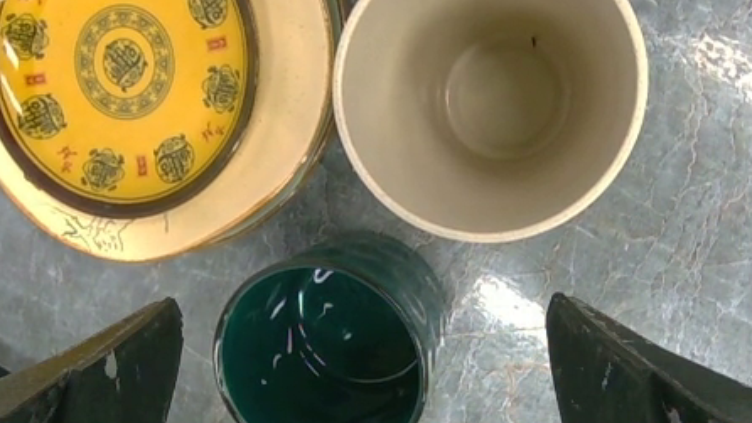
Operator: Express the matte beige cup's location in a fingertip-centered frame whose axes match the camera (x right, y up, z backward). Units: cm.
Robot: (5.8, 9.0, -15.6)
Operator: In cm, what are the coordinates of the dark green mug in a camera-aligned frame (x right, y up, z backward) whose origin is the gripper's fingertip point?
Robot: (-2.0, -3.6, -19.4)
